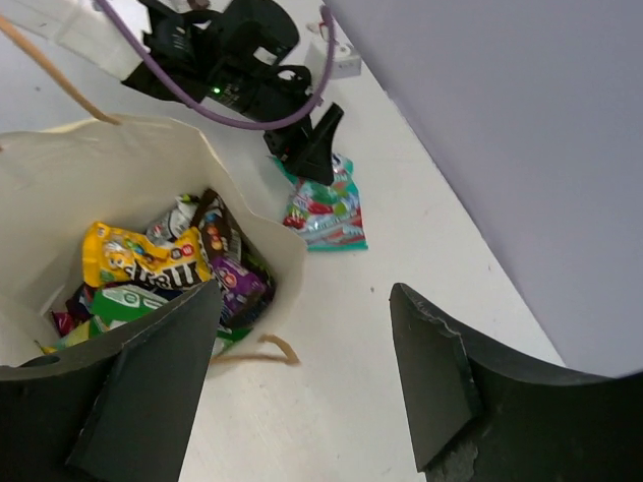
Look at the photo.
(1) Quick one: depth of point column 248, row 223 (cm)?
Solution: Its depth is about 32 centimetres.
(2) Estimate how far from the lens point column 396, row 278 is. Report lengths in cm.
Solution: About 58 centimetres from the camera.
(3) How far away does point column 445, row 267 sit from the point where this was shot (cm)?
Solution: It's 61 centimetres away.
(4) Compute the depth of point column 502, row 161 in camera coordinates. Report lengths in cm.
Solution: That's 57 centimetres.
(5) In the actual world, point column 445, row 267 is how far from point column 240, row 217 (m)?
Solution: I'd say 0.39 metres.
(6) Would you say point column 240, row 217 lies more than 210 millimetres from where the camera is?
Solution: yes
